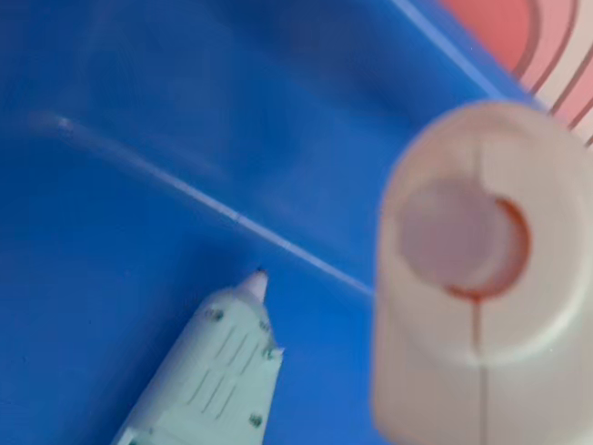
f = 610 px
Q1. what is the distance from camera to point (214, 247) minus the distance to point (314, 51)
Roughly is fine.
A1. approximately 6cm

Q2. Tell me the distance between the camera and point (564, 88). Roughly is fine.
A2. approximately 23cm

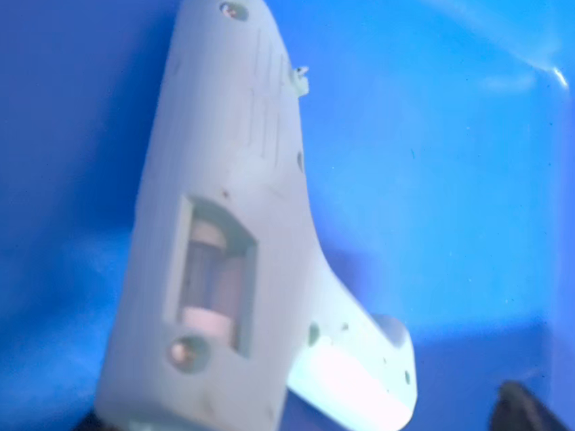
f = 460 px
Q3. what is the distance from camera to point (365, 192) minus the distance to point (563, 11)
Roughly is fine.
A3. approximately -3cm

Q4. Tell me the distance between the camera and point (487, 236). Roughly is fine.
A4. approximately 23cm

